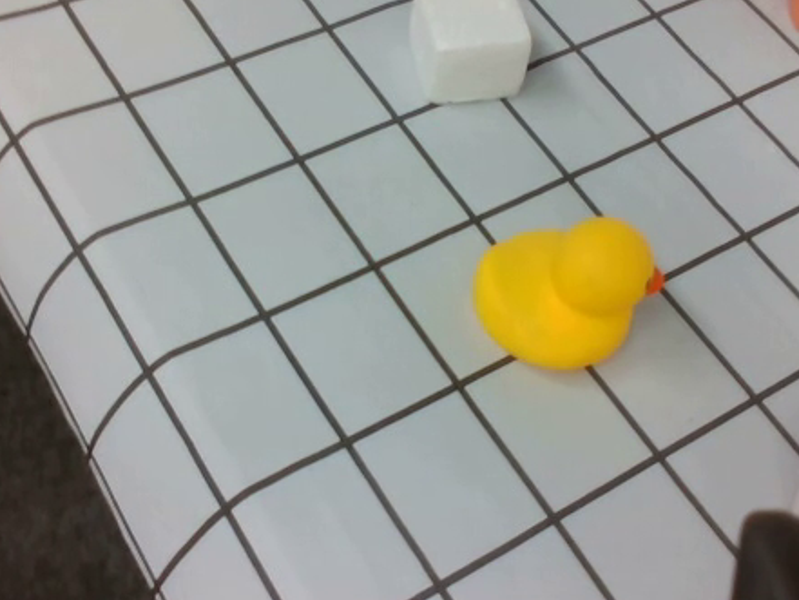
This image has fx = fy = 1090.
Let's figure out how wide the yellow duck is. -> roughly 0.06 metres
